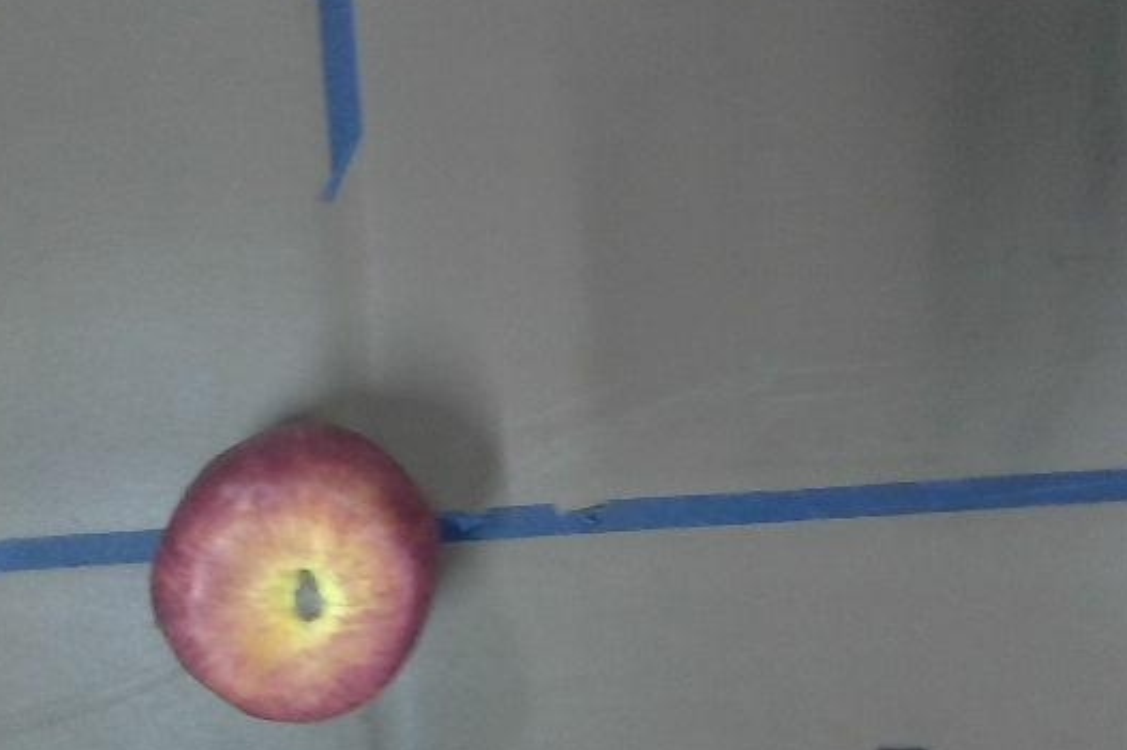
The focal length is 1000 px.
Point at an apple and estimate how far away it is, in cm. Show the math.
Pixel: (298, 551)
Edge pixels: (231, 702), (363, 437)
Apparent size = sqrt((363 - 231)^2 + (702 - 437)^2) = 296 px
Physical size ≈ 7.4 cm
Distance = focal length * physical size / apparent size = 1000 * 7.4 / 296 = 25.0 cm
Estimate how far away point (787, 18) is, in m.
0.28
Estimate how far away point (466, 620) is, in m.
0.31
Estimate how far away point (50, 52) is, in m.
0.28
